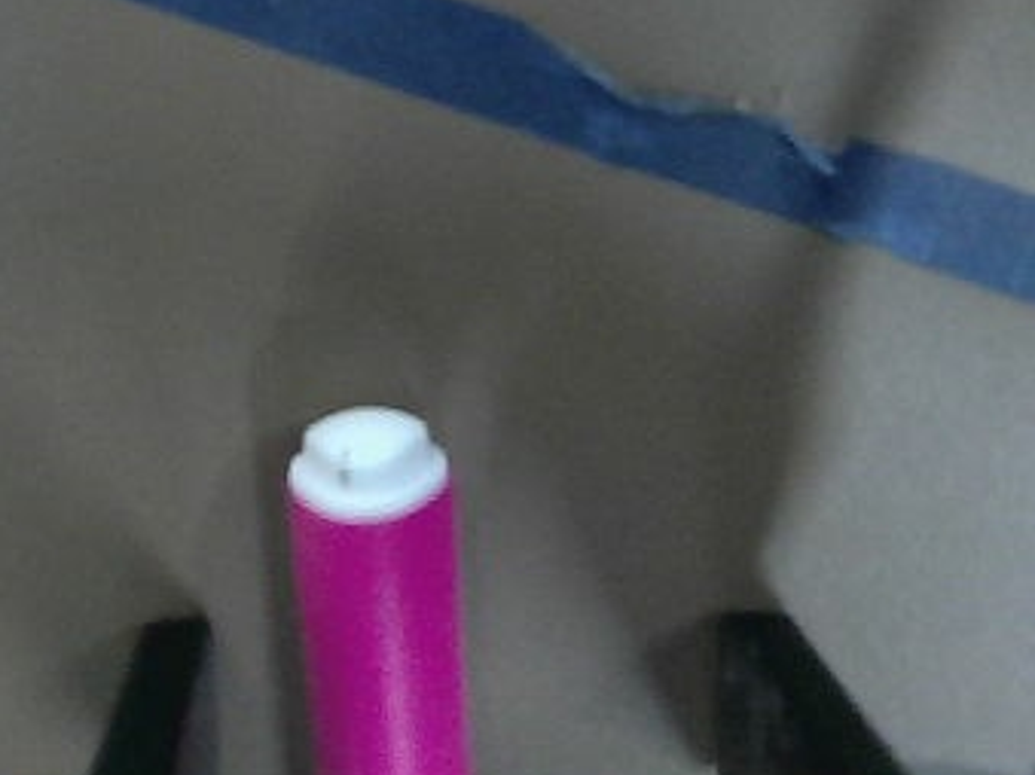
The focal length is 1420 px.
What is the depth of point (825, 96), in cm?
13.4
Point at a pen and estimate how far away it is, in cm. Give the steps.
Location: (386, 700)
Opposite edges: (303, 667), (461, 657)
Span in the image = √((461 − 303)² + (667 − 657)²) = 158 px
Real span ≈ 1.5 cm
Depth = focal length × real span / span in the image = 1420 × 1.5 / 158 = 13.5 cm
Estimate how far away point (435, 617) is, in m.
0.135
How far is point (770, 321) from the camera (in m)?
0.140
